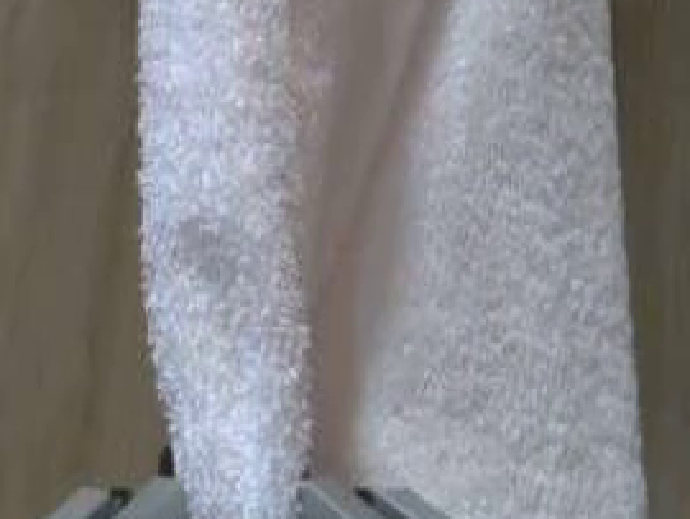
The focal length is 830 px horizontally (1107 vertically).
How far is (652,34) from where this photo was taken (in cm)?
102.7

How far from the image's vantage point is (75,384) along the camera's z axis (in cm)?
103.0

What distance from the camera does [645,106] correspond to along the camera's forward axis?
100.3 centimetres

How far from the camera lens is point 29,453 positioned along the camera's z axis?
0.987m

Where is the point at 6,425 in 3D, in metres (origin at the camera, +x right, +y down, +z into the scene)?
(-0.411, 0.154, 0.969)

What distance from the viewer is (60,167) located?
102.4 centimetres

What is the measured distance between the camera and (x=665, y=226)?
960 mm

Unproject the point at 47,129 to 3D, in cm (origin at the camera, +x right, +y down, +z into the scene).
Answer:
(-37.7, -12.4, 101.1)

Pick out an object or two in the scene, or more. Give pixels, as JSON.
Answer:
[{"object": "towel", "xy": [371, 60]}]

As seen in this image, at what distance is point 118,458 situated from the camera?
1.066 m

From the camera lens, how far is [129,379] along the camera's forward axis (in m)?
1.078
